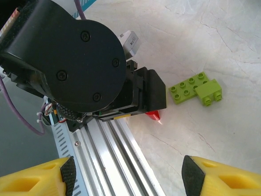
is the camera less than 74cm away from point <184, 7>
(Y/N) Y
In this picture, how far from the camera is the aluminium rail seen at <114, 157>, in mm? ~310mm
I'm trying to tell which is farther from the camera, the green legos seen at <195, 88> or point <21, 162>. point <21, 162>
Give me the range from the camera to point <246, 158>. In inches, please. ~9.0in
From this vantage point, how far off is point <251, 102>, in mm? ~251mm
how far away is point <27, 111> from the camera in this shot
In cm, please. ~46.7cm
